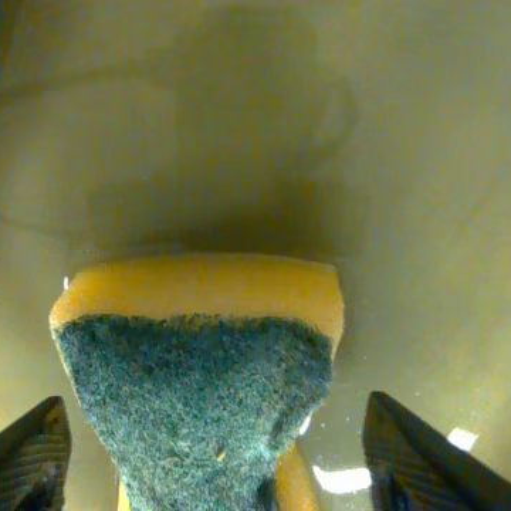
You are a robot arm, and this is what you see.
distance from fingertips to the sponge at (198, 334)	3 cm
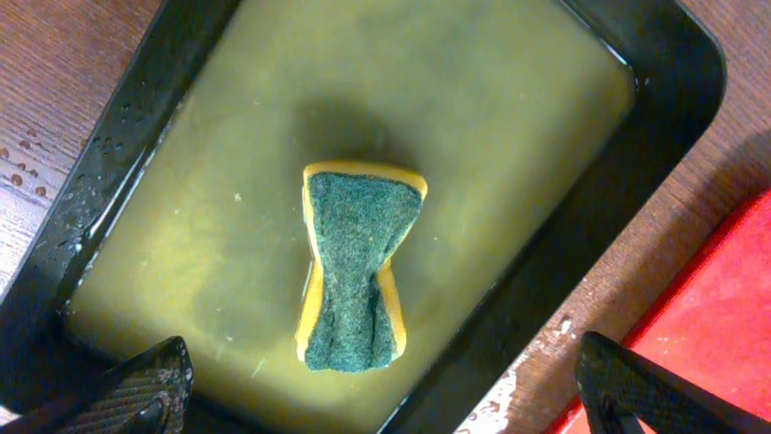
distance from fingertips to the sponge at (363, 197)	8 cm
